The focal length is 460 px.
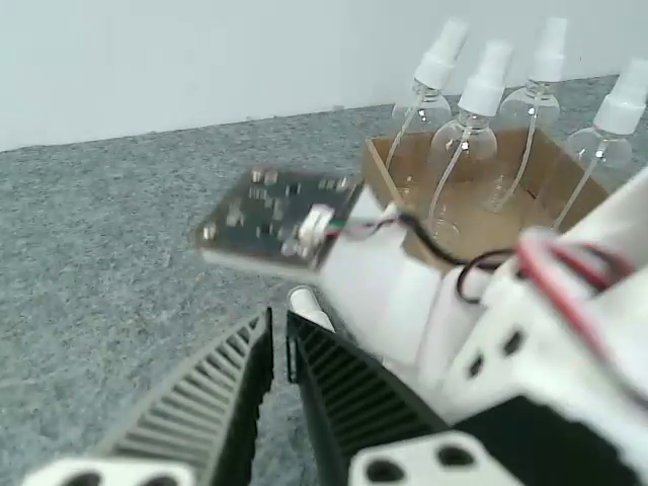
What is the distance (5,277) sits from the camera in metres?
0.280

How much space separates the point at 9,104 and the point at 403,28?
37.4 centimetres

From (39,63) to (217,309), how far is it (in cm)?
28.0

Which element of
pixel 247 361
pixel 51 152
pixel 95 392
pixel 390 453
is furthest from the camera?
pixel 51 152

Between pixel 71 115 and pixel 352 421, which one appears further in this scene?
pixel 71 115

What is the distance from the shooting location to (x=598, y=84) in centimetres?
60.7

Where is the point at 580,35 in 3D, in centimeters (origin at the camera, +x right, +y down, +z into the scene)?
(31.5, -25.9, 56.0)

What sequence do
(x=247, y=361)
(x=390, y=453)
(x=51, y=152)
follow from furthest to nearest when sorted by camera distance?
(x=51, y=152), (x=247, y=361), (x=390, y=453)

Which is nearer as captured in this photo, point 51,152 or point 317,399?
point 317,399

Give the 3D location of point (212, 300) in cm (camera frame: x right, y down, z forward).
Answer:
(-6.6, 3.1, 26.9)

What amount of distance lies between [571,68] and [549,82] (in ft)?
1.008

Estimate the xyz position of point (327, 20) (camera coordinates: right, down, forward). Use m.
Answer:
(0.004, -0.215, 0.434)

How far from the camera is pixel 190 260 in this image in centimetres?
29.0

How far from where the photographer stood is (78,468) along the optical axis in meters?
0.073

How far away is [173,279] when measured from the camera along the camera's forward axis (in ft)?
0.914

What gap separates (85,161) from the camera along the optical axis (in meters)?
0.375

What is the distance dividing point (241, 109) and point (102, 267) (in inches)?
9.38

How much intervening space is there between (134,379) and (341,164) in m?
0.252

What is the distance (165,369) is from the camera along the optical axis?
0.240m

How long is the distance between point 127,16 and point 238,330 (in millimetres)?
361

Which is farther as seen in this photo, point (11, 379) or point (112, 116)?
point (112, 116)

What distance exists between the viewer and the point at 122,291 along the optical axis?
0.273 metres

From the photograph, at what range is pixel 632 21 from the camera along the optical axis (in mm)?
570
